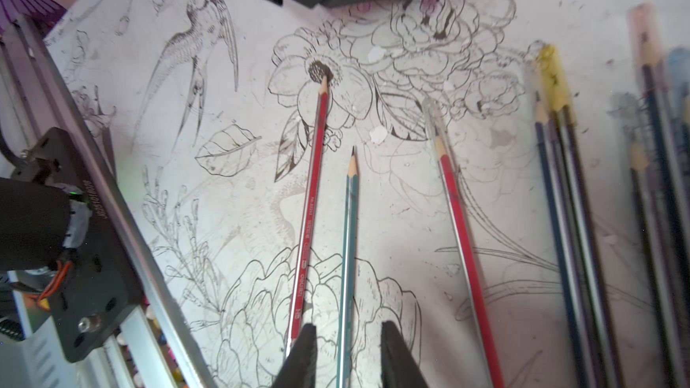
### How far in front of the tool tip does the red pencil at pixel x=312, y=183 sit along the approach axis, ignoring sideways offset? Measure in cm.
around 9.5 centimeters

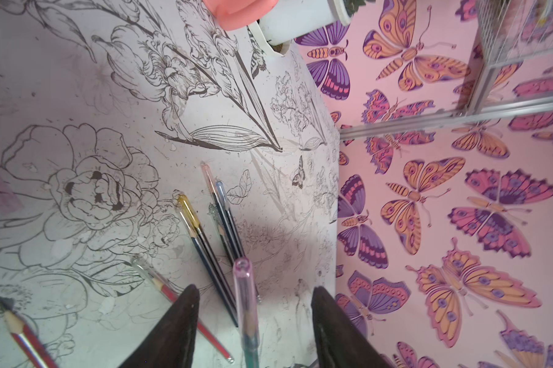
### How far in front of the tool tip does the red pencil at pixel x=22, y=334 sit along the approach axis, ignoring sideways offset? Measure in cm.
around 1.2 centimeters

